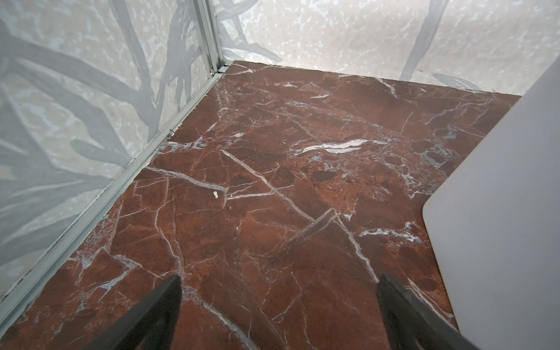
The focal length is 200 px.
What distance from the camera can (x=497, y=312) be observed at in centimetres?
11.5

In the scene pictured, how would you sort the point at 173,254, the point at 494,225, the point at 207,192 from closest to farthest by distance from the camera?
the point at 494,225 → the point at 173,254 → the point at 207,192

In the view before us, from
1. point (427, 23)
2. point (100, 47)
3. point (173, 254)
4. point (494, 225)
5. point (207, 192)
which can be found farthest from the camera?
point (427, 23)

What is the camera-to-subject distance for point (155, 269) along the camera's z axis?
6.52 inches

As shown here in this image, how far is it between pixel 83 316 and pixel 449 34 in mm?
548

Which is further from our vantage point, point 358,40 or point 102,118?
point 358,40

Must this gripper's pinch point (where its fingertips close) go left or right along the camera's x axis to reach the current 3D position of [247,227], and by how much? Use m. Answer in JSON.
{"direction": "left", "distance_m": 0.029}

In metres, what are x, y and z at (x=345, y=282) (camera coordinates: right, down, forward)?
(0.054, 0.082, 0.159)

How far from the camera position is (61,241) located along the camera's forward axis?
8.98 inches

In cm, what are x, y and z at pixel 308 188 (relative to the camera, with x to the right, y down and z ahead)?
(3.2, 1.5, 21.4)

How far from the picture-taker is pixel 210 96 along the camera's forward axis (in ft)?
1.057

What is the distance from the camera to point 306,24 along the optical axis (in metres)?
0.354

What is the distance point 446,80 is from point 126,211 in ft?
1.704

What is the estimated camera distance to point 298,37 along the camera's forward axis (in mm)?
373

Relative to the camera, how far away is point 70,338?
0.139 metres

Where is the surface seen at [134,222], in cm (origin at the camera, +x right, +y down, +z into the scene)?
(-14.1, 4.4, 19.2)

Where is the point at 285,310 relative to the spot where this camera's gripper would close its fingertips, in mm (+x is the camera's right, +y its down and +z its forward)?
(6, 46, 54)

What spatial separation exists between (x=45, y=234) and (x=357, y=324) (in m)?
0.332

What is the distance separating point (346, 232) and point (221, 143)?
0.590 feet

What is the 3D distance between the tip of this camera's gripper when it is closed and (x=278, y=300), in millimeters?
71

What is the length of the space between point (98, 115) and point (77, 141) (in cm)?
4.0

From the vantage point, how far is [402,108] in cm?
30.0

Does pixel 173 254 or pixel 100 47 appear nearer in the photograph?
pixel 173 254

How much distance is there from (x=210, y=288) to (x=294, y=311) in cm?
6.8

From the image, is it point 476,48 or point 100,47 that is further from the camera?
point 476,48

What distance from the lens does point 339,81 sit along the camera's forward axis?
0.347 meters

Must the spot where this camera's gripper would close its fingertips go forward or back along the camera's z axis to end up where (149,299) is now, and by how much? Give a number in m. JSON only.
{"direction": "back", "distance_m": 0.018}
